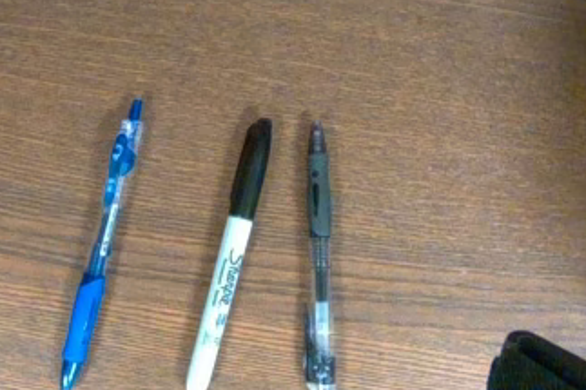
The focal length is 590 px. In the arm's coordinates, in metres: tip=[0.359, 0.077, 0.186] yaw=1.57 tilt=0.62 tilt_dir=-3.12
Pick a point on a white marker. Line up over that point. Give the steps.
White marker: at (256, 149)
Spot straight below the gripper: (219, 295)
Gap right in the image ≈ 0.018 m
Gap up in the image ≈ 0.069 m
Image right, in the arm's axes = (cos(yaw), sin(yaw)) = (cos(1.57), sin(1.57)) = (0.001, 1.000)
Image up, in the arm's axes = (-sin(yaw), cos(yaw)) = (-1.000, 0.001)
Move = gap right × image right + gap up × image up = 0.018 × (0.001, 1.000) + 0.069 × (-1.000, 0.001) = (-0.069, 0.018) m
New position = tip + move = (0.359, 0.077) + (-0.069, 0.018) = (0.290, 0.095) m
Length of the move = √((-0.069)² + 0.018²) = 0.071 m
Lined up to begin with (within 0.02 m)? 0.071 ≥ 0.02, so no
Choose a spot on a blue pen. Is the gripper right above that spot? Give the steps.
Blue pen: at (124, 156)
Spot straight below the gripper: (219, 295)
Gap right in the image ≈ -0.046 m
Gap up in the image ≈ 0.065 m
Image right, in the arm's axes = (cos(yaw), sin(yaw)) = (cos(1.57), sin(1.57)) = (0.001, 1.000)
Image up, in the arm's axes = (-sin(yaw), cos(yaw)) = (-1.000, 0.001)
Move = gap right × image right + gap up × image up = -0.046 × (0.001, 1.000) + 0.065 × (-1.000, 0.001) = (-0.065, -0.046) m
New position = tip + move = (0.359, 0.077) + (-0.065, -0.046) = (0.294, 0.031) m
Length of the move = √((-0.065)² + (-0.046)²) = 0.080 m
Lined up (within 0.02 m)? 0.080 ≥ 0.02, so no
